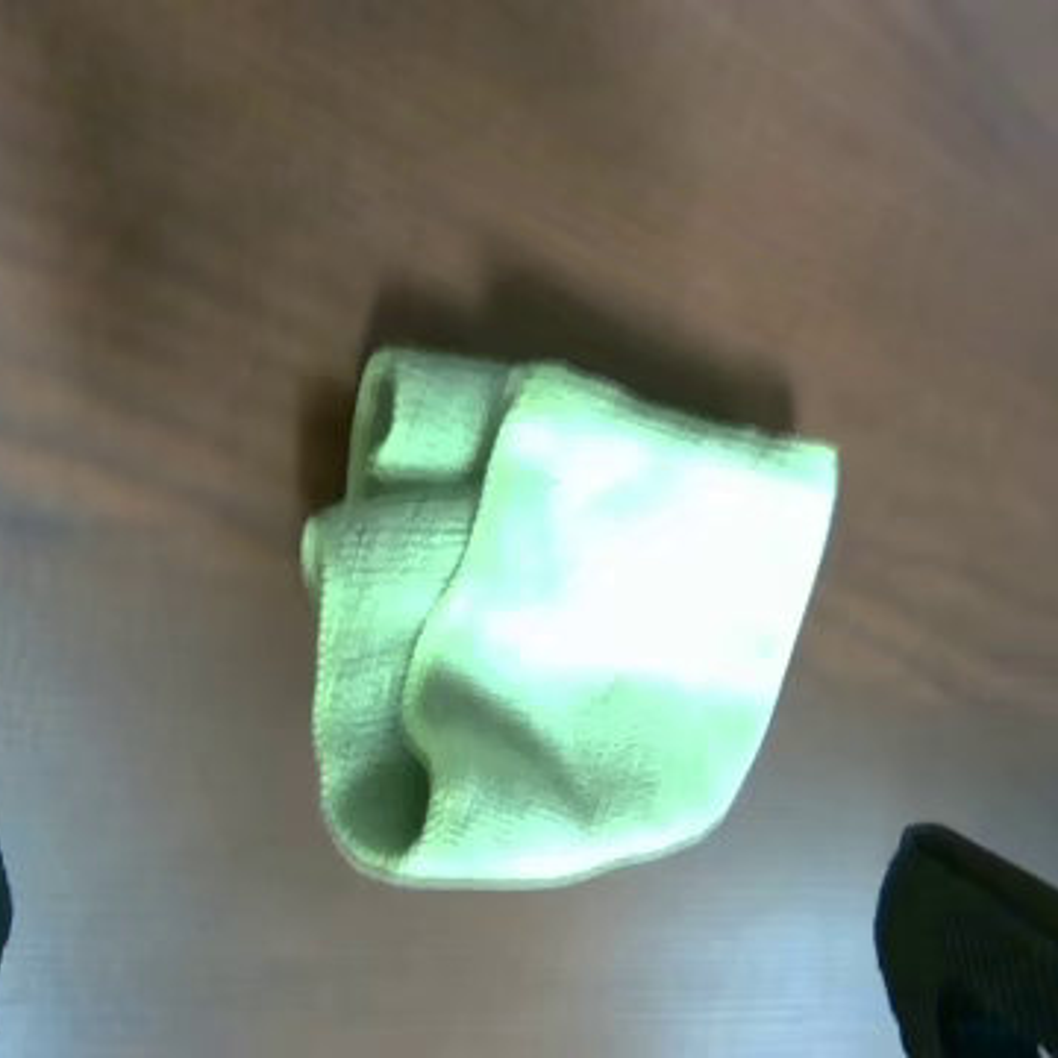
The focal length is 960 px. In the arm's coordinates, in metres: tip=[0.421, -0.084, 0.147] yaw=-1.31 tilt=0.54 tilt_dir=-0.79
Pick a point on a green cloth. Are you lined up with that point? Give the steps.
Green cloth: pixel (559, 559)
Where the gripper would land: (131, 556)
Gap right in the picture ≈ 0.093 m
Gap up in the picture ≈ 0.000 m
Picture right, in the arm's axes = (cos(yaw), sin(yaw)) = (cos(-1.31), sin(-1.31)) = (0.258, -0.966)
Picture up, in the arm's axes = (-sin(yaw), cos(yaw)) = (0.966, 0.258)
Move = gap right × picture right + gap up × picture up = 0.093 × (0.258, -0.966) + 0.000 × (0.966, 0.258) = (0.024, -0.090) m
Goal = tip + move = (0.421, -0.084) + (0.024, -0.090) = (0.445, -0.174) m
Length of the move = √(0.024² + (-0.090)²) = 0.093 m
Lined up (within 0.02 m)? 0.093 ≥ 0.02, so no
